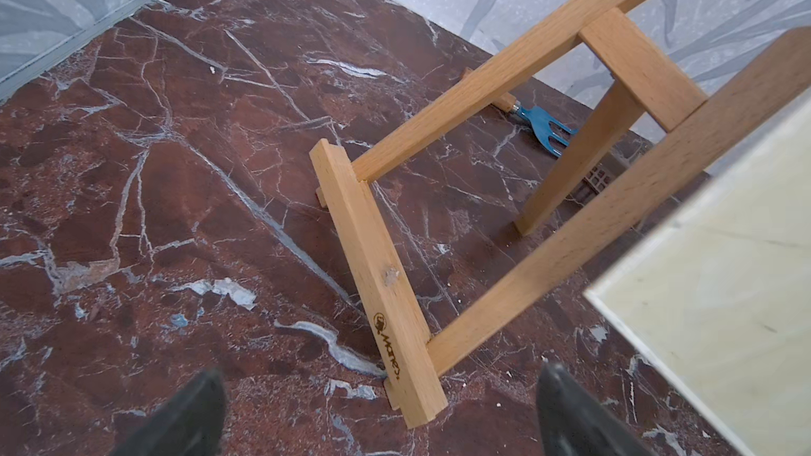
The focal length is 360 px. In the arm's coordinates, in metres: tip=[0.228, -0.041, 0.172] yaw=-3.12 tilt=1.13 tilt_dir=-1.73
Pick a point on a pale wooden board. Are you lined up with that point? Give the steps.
Pale wooden board: at (747, 296)
Going straight down, the gripper lands at: (282, 428)
Error right in the picture ≈ 0.092 m
Error up in the picture ≈ 0.018 m
Picture right, in the arm's axes = (cos(yaw), sin(yaw)) = (cos(-3.12), sin(-3.12)) = (-1.000, -0.022)
Picture up, in the arm's axes = (-sin(yaw), cos(yaw)) = (0.022, -1.000)
Move = error right × picture right + error up × picture up = 0.092 × (-1.000, -0.022) + 0.018 × (0.022, -1.000) = (-0.092, -0.020) m
Goal = tip + move = (0.228, -0.041) + (-0.092, -0.020) = (0.136, -0.061) m
Distance to move = √((-0.092)² + (-0.020)²) = 0.094 m
Lined up (within 0.02 m)? 0.094 ≥ 0.02, so no
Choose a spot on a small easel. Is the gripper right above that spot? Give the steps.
Small easel: at (705, 124)
Going straight down, the gripper lands at: (282, 428)
Error right in the picture ≈ 0.125 m
Error up in the picture ≈ 0.087 m
Picture right, in the arm's axes = (cos(yaw), sin(yaw)) = (cos(-3.12), sin(-3.12)) = (-1.000, -0.022)
Picture up, in the arm's axes = (-sin(yaw), cos(yaw)) = (0.022, -1.000)
Move = error right × picture right + error up × picture up = 0.125 × (-1.000, -0.022) + 0.087 × (0.022, -1.000) = (-0.123, -0.090) m
Goal = tip + move = (0.228, -0.041) + (-0.123, -0.090) = (0.105, -0.131) m
Distance to move = √((-0.123)² + (-0.090)²) = 0.152 m
Lined up (within 0.02 m)? 0.152 ≥ 0.02, so no
